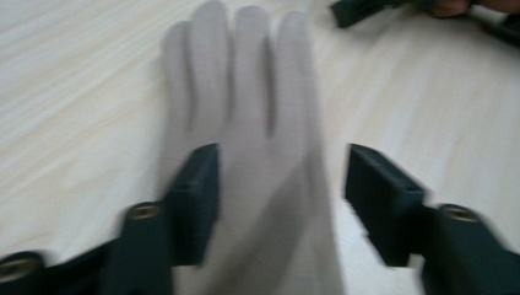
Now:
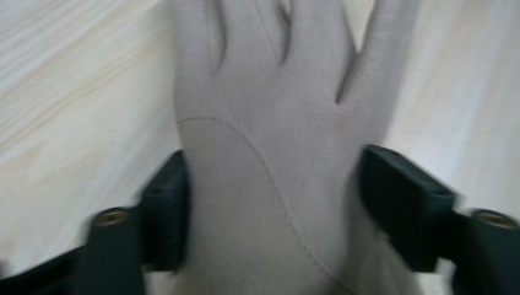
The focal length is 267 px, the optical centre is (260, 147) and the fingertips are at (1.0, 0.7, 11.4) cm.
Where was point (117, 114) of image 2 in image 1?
[131, 141]
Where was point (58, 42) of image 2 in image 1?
[87, 83]
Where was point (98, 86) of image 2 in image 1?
[117, 118]
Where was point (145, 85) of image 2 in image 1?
[152, 120]
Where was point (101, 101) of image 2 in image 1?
[119, 130]
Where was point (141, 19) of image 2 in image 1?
[148, 69]
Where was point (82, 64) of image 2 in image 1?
[105, 101]
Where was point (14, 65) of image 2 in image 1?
[52, 100]
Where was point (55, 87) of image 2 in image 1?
[85, 118]
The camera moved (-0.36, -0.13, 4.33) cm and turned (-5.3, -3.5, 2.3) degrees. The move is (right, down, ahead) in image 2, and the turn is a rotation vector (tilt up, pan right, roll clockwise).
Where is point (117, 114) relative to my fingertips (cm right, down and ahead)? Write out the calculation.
Match in image 1: (131, 141)
Lens distortion: small
Without the rotation = (131, 141) rotated by (5.3, 3.5, -2.3) degrees = (149, 121)
Parallax in x = 149 - 117 = 32 px
Pixels from centre = 149 - 260 = -111 px
Depth = (focal length · move right - pixels from centre · move ahead) / parallax = (267 · (-0.36) - (-111) · 4.33) / 32 = (-96.12 - (-480.63)) / 32 = 384.51 / 32 = 12.0 cm
Right of the camera = (x - centre x) · depth / focal length = (117 - 260) · 12.0 / 267 = -6.4 cm
Down from the camera = (y - centre y) · depth / focal length = (114 - 147) · 12.0 / 267 = -1.5 cm
Offset = (right, down, depth) - fingertips = (-6.4, -1.5, 12.0) - (1.0, 0.7, 11.4) = (-7.4, -2.2, 0.6) cm
Between the fingers? no
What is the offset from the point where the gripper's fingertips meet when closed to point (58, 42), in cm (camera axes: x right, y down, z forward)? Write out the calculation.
Match in image 1: (87, 83)
Lens distortion: small
Without the rotation = (87, 83) rotated by (5.3, 3.5, -2.3) degrees = (102, 66)
Parallax in x = 102 - 58 = 44 px
Pixels from centre = 102 - 260 = -158 px
Depth = (focal length · move right - pixels from centre · move ahead) / parallax = (267 · (-0.36) - (-158) · 4.33) / 44 = (-96.12 - (-684.14)) / 44 = 588.02 / 44 = 13.4 cm
Right of the camera ≈ -10.3 cm
Down from the camera ≈ -5.3 cm
Offset = (right, down, depth) - fingertips = (-10.3, -5.3, 13.4) - (1.0, 0.7, 11.4) = (-11.3, -6.0, 2.0) cm
Between the fingers? no
